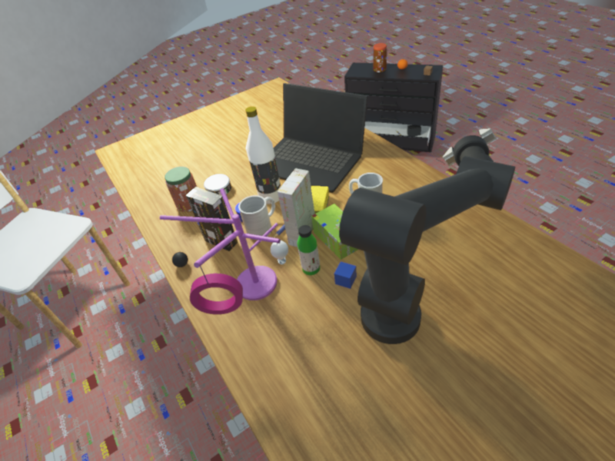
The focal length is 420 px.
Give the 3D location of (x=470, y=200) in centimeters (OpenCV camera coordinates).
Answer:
(32.3, -5.9, 83.3)

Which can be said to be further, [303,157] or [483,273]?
[303,157]

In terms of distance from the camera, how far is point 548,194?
2364 millimetres

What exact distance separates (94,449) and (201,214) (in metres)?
1.18

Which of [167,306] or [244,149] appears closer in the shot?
[244,149]

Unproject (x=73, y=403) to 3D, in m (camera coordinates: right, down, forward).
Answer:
(-1.000, 0.741, 1.790)

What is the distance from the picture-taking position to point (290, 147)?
4.867 feet

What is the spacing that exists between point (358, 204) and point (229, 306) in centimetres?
37.6

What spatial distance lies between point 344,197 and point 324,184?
0.08 metres

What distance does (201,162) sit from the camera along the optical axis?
4.933ft

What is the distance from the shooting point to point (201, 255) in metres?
1.17

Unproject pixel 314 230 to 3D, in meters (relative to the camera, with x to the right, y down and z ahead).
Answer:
(0.020, -0.001, 1.164)

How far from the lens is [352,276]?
3.335 feet

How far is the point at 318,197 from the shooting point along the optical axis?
1.23 metres

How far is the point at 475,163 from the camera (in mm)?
937

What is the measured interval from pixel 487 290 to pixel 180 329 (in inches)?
58.48

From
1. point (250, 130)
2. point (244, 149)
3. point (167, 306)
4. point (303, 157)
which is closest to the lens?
point (250, 130)

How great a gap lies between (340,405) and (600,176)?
237.3cm

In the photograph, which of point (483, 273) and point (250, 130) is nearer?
point (483, 273)

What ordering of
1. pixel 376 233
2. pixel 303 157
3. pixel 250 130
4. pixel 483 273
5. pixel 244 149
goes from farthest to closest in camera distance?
1. pixel 244 149
2. pixel 303 157
3. pixel 250 130
4. pixel 483 273
5. pixel 376 233

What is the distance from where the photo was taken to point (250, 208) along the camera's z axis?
1197 mm

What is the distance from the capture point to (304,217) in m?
1.12

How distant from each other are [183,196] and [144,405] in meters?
1.01
